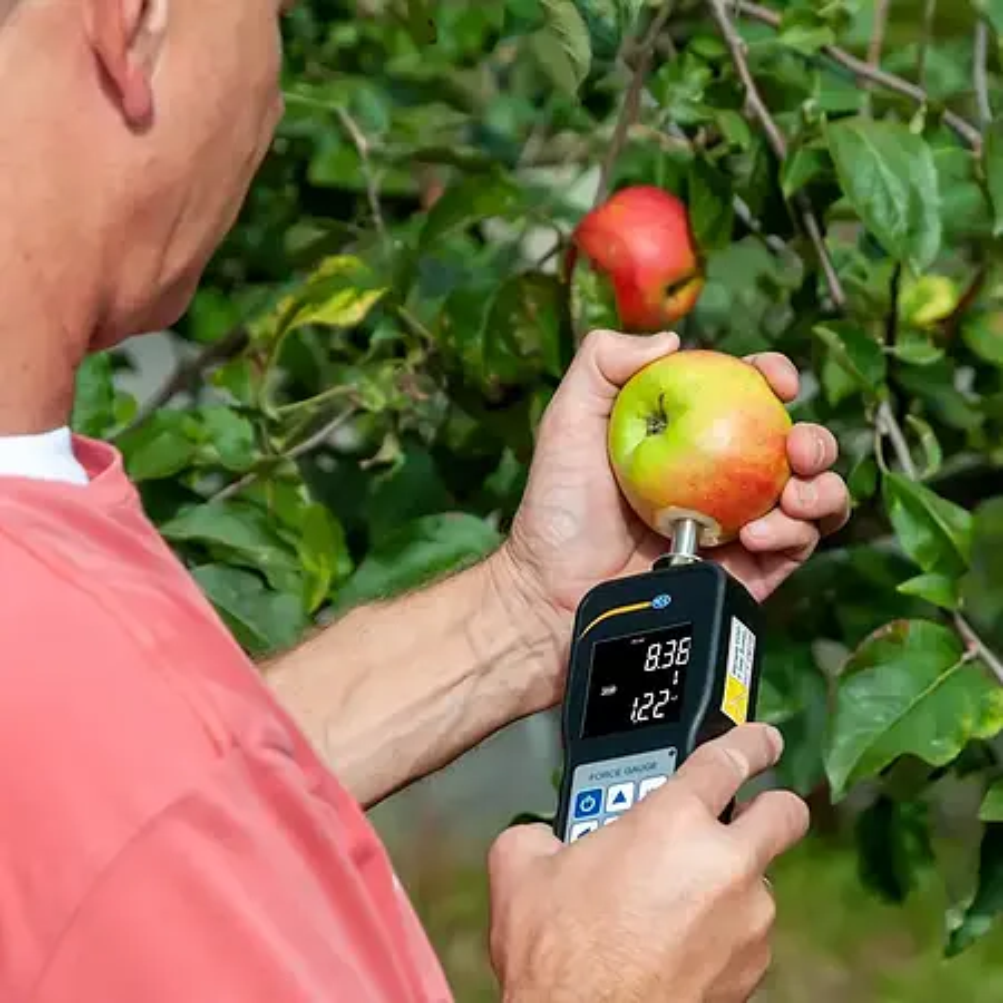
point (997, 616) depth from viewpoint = 5 ft.
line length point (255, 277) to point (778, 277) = 1 ft.
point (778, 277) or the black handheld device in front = The black handheld device.
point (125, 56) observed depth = 3 ft.
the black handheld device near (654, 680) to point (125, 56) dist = 1 ft.
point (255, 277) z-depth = 6 ft.
